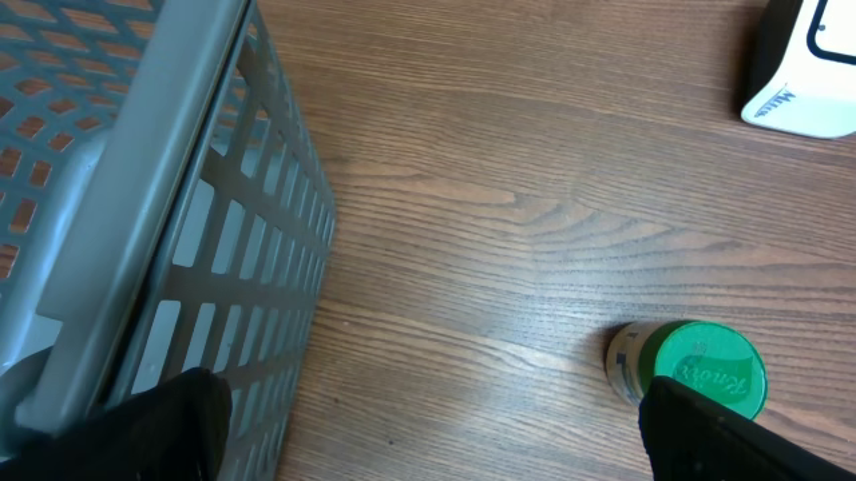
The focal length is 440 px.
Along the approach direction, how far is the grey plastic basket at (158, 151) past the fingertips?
0.017 metres
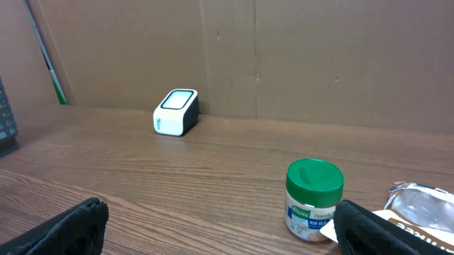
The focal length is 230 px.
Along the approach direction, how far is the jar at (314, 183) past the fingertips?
0.140 metres
